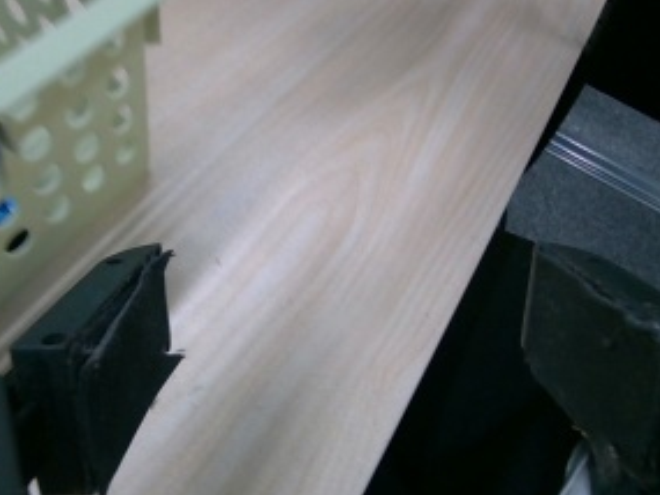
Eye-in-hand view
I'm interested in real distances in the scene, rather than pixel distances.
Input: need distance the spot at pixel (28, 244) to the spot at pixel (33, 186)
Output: about 2.3cm
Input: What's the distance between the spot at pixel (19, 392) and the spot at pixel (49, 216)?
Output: about 10.5cm
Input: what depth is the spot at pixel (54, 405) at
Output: about 5.9cm
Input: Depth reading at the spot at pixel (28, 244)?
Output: about 14.5cm
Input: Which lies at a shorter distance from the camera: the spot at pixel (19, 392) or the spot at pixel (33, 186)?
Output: the spot at pixel (19, 392)
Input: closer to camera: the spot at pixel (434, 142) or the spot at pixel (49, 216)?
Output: the spot at pixel (49, 216)
